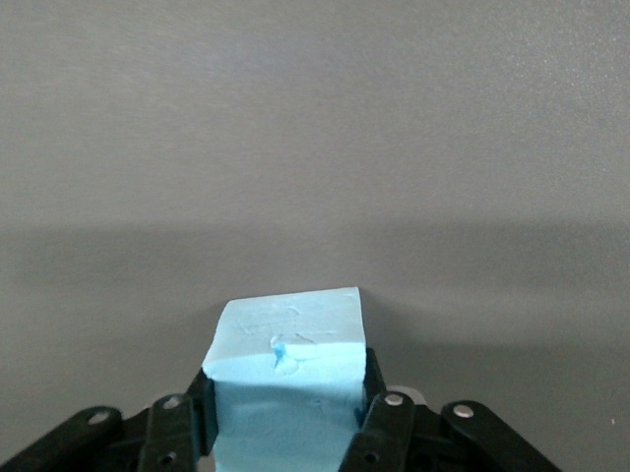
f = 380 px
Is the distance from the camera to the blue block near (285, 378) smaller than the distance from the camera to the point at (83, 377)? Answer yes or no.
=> yes
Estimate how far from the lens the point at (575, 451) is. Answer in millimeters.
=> The point at (575, 451) sits about 188 mm away.
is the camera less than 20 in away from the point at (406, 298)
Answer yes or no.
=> yes
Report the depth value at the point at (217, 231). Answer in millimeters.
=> I'd estimate 181 mm.
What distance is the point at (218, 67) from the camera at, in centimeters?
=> 16.4 cm from the camera.
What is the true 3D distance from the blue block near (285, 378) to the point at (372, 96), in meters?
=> It comes to 0.117 m.
